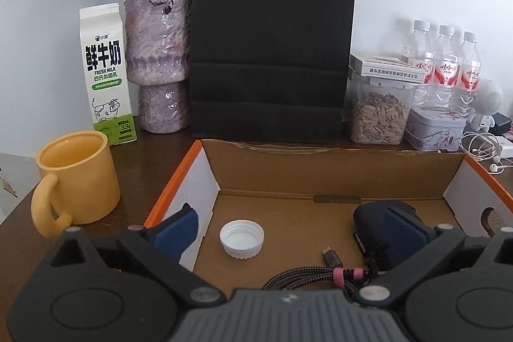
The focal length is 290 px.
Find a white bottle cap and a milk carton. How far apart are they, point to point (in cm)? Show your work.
White bottle cap: at (241, 238), depth ≈ 25.6 cm
Milk carton: at (106, 73), depth ≈ 37.8 cm
Offset across the image ≈ 30.9 cm
Depth offset = 37.8 - 25.6 = 12.2 cm
Total distance = √(offset across the image² + depth offset²) = √(30.9² + 12.2²) = 33.2 cm
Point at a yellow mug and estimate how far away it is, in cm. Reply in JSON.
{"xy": [75, 178], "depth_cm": 23.4}
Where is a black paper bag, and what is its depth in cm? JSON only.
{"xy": [271, 42], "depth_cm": 42.7}
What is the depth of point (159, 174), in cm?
36.7
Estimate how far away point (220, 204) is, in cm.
31.7
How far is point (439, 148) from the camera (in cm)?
48.0
